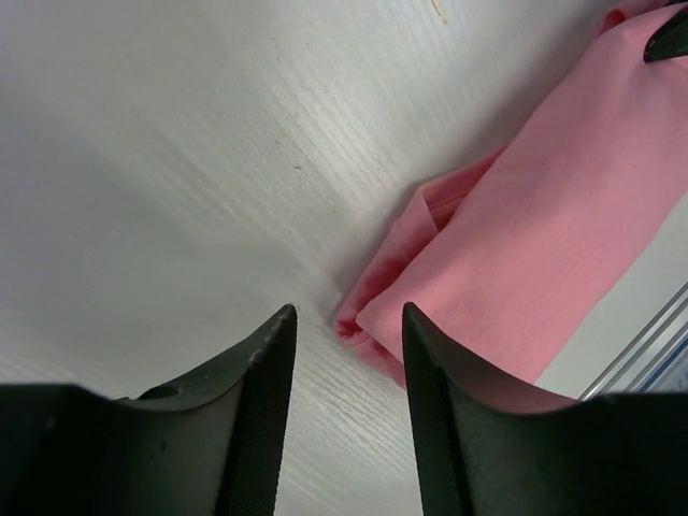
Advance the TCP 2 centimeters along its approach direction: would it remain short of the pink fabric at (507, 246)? Yes
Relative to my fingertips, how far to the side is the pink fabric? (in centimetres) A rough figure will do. Right 7 centimeters
